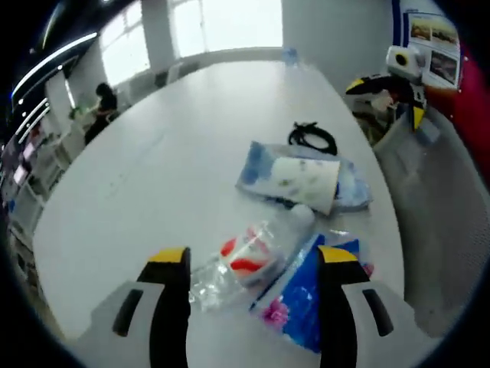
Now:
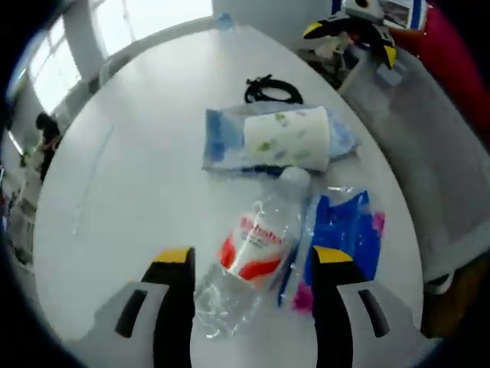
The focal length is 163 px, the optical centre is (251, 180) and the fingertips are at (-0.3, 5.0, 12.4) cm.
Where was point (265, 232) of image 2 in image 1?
[261, 243]
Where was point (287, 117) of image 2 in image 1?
[307, 164]
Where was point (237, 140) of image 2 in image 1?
[268, 172]
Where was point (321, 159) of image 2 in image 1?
[324, 204]
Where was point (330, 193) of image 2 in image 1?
[329, 234]
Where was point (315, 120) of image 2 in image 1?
[327, 171]
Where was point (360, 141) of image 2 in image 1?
[372, 198]
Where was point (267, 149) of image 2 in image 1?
[286, 186]
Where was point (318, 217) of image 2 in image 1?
[311, 250]
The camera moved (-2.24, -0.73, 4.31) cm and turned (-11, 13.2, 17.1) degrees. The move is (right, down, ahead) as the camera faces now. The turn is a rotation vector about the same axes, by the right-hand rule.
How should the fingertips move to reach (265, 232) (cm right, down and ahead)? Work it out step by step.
In image 1: (261, 243)
Lens distortion: small
With the camera's turn undone = (261, 243) rotated by (11, -13.2, -17.1) degrees = (237, 210)
Shift in x = 237 - 265 = -28 px
Pixels from centre = 237 - 251 = -14 px
Depth = (focal length × move right - pixels from centre × move ahead) / shift = (163 × (-2.24) - (-14) × 4.31) / (-28) = (-365.12 - (-60.34)) / (-28) = -304.78 / (-28) = 10.9 cm
Right of the camera ≈ 0.9 cm
Down from the camera ≈ 3.7 cm
Offset = (right, down, depth) - fingertips = (0.9, 3.7, 10.9) - (-0.3, 5.0, 12.4) = (1.2, -1.3, -1.5) cm
Between the fingers? maybe
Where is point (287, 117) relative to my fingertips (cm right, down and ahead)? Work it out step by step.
In image 1: (307, 164)
Lens distortion: small
With the camera's turn undone = (307, 164) rotated by (11, -13.2, -17.1) degrees = (258, 123)
Shift in x = 258 - 287 = -29 px
Pixels from centre = 258 - 251 = 7 px
Depth = (focal length × move right - pixels from centre × move ahead) / shift = (163 × (-2.24) - 7 × 4.31) / (-29) = (-365.12 - 30.17) / (-29) = -395.29 / (-29) = 13.6 cm
Right of the camera ≈ 3.2 cm
Down from the camera ≈ -5.6 cm
Offset = (right, down, depth) - fingertips = (3.2, -5.6, 13.6) - (-0.3, 5.0, 12.4) = (3.5, -10.6, 1.2) cm
Between the fingers? no
